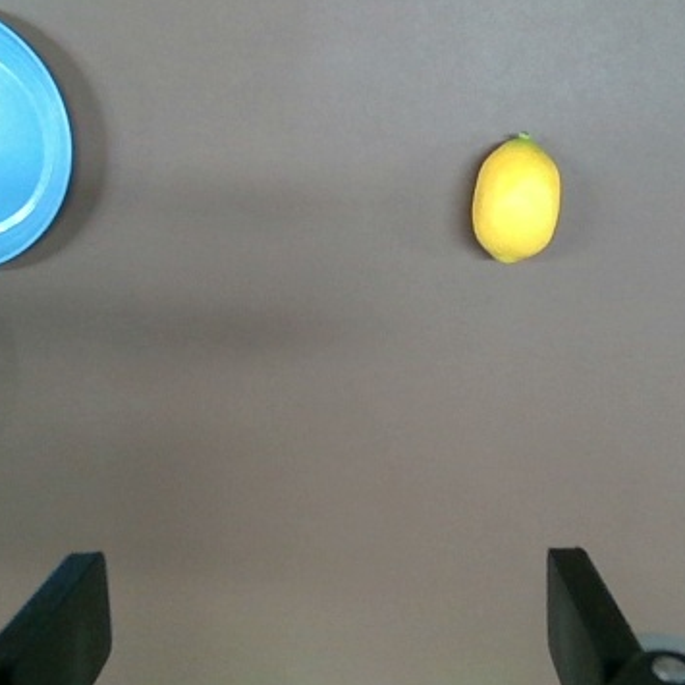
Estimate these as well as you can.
Prompt: Compute the up-down displacement of the lemon at <518, 193> from the gripper's pointing axis in the gripper frame. I need it in m.
Response: Looks like 0.084 m up.

Prompt: Range to the lemon at <518, 193>? I need it in m.
Response: I'd estimate 0.515 m.

Prompt: am i left of the lemon at <518, 193>
Response: Yes.

